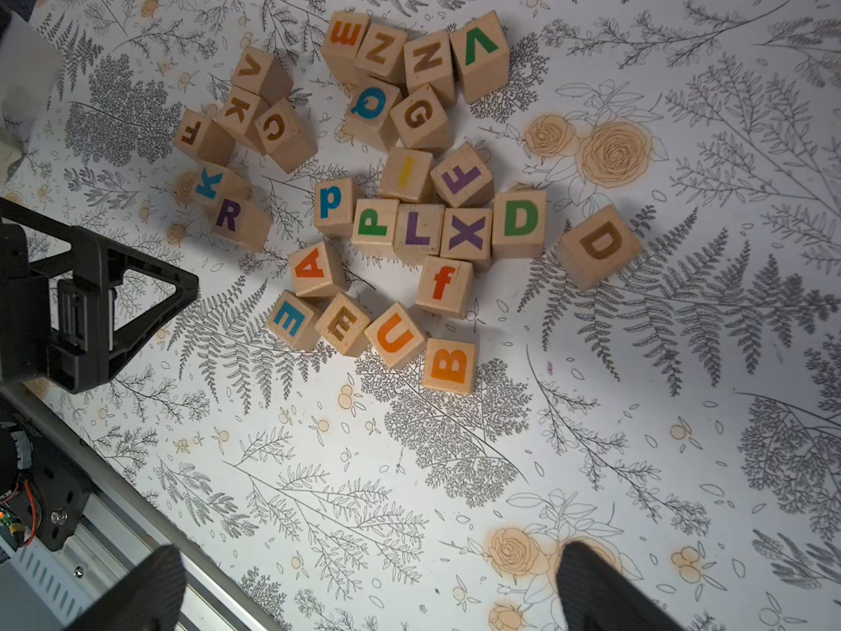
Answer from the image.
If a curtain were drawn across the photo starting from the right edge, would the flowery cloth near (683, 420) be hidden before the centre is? yes
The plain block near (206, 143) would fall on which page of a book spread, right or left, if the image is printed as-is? left
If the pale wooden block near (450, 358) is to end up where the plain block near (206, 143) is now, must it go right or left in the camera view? left
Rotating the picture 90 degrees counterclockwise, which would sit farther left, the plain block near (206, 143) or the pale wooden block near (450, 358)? the plain block
